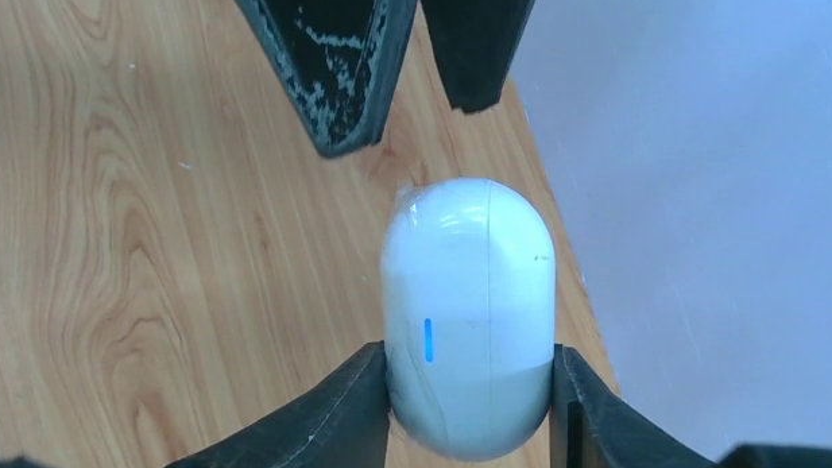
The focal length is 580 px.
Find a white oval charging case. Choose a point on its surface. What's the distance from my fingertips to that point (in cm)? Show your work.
Where the fingertips would meet: at (461, 363), depth ≈ 14.9 cm
White oval charging case: at (468, 248), depth ≈ 12.1 cm
Ahead = object depth - fingertip depth = 12.1 - 14.9 = -2.8 cm
Right of the fingertips ≈ 0.2 cm
Down from the fingertips ≈ -2.7 cm
Total distance = sqrt(ahead^2 + right^2 + down^2) = sqrt((-2.8)^2 + 0.2^2 + (-2.7)^2) = 3.9 cm
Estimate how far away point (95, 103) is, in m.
0.318
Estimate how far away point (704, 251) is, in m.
0.420
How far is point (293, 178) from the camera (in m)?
0.376
